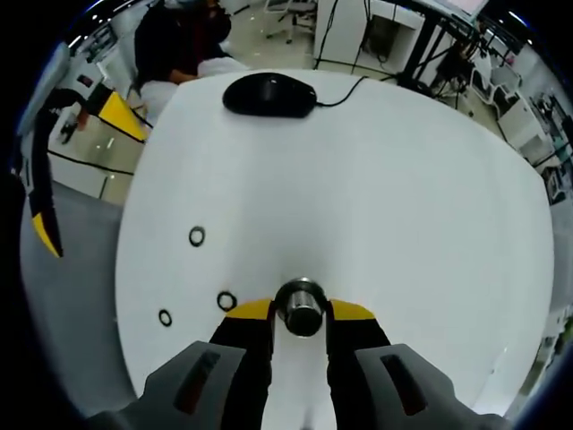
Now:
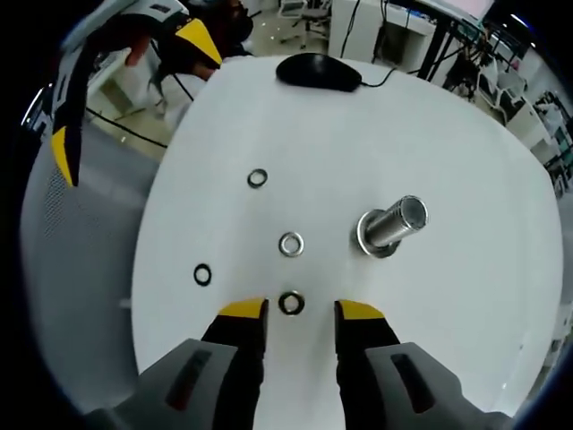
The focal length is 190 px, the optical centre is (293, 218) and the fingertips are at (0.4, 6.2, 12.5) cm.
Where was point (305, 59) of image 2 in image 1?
[255, 82]
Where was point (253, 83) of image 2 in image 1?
[201, 114]
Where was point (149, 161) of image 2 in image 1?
[114, 207]
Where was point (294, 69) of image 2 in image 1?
[241, 96]
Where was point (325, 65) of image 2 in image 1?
[276, 89]
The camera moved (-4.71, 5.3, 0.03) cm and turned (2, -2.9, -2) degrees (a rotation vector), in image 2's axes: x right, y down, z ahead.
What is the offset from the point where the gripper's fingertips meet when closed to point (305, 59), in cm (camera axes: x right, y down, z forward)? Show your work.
Match in image 1: (255, 82)
Lens distortion: too large to triangulate
Depth ≈ 17.8 cm
Right of the camera ≈ 1.5 cm
Down from the camera ≈ -20.2 cm
Offset = (right, down, depth) − fingertips = (1.5, -20.2, 17.8) − (0.4, 6.2, 12.5) = (1.1, -26.4, 5.3) cm
Between the fingers? no
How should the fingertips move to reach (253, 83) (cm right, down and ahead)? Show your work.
Match in image 1: (201, 114)
Lens distortion: too large to triangulate
Depth ≈ 20.9 cm
Right of the camera ≈ -5.5 cm
Down from the camera ≈ -18.5 cm
Offset = (right, down, depth) − fingertips = (-5.5, -18.5, 20.9) − (0.4, 6.2, 12.5) = (-5.9, -24.7, 8.4) cm
Between the fingers? no
